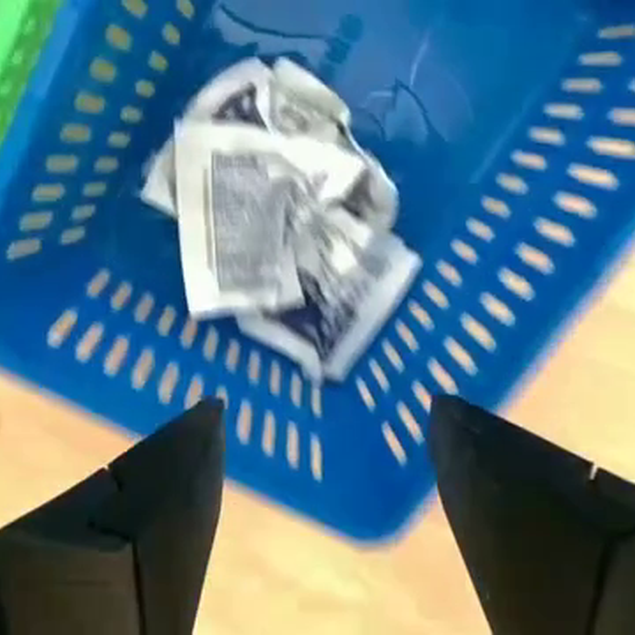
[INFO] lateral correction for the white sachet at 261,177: left
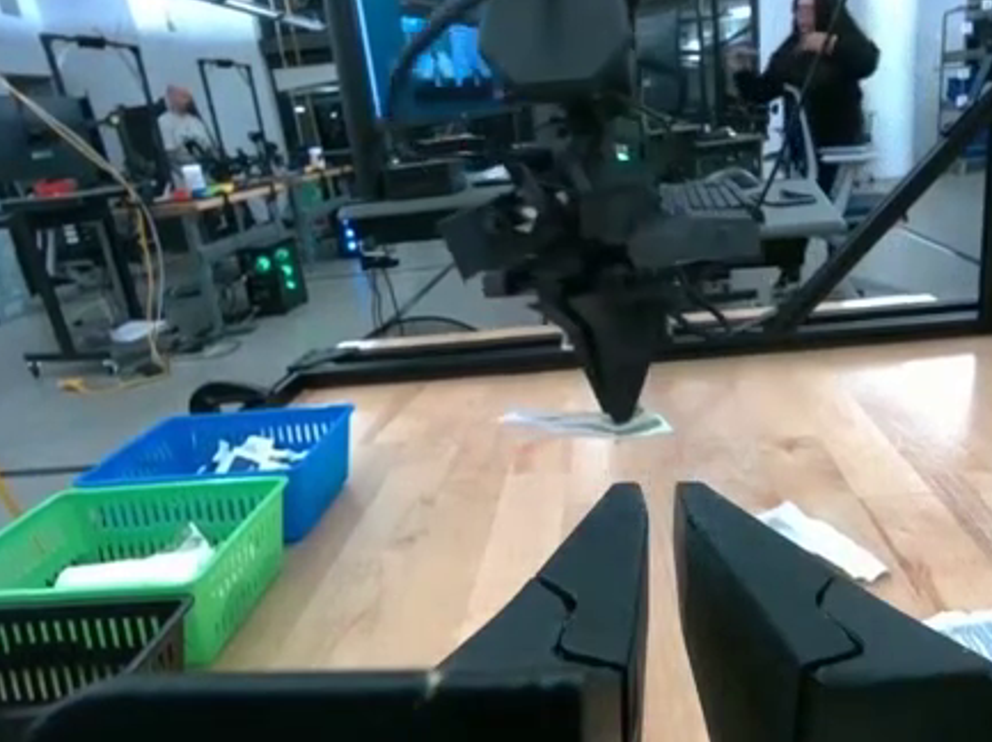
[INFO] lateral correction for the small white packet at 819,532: right
